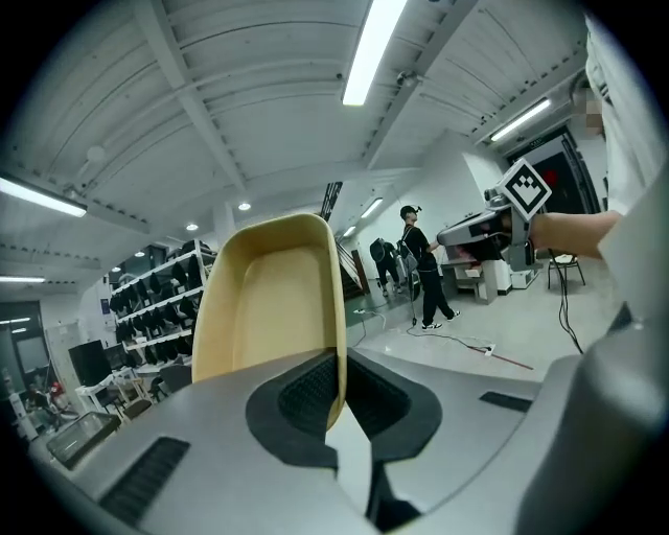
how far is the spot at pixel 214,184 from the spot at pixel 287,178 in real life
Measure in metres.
1.2 m
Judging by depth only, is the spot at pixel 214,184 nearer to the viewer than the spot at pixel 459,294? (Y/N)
Y
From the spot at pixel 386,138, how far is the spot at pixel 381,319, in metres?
2.8 m
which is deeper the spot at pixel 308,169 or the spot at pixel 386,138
the spot at pixel 308,169
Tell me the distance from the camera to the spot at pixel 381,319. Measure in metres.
2.6 m
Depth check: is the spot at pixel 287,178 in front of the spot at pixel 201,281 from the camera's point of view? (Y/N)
N
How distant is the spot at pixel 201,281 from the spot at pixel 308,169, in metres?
2.3 m
